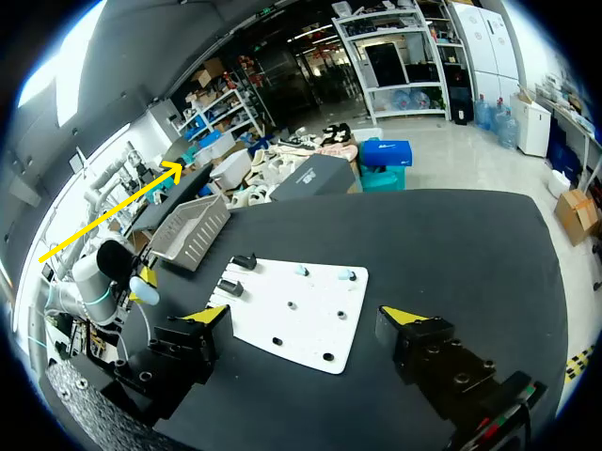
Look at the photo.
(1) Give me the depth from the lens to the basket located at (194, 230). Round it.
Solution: 0.47 m
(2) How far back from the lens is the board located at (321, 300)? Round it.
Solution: 0.28 m
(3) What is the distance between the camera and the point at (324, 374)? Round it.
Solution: 0.21 m
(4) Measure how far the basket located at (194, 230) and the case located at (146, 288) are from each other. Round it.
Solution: 0.29 m
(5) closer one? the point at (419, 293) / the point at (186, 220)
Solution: The point at (419, 293)
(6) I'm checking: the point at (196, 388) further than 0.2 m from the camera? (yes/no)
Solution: Yes
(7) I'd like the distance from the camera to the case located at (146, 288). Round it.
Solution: 0.20 m
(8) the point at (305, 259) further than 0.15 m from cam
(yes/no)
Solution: Yes
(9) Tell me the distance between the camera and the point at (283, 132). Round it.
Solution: 3.54 m
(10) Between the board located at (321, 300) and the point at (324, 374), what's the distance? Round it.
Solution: 0.11 m
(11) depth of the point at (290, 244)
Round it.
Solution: 0.39 m
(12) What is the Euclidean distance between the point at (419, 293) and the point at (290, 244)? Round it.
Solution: 0.25 m
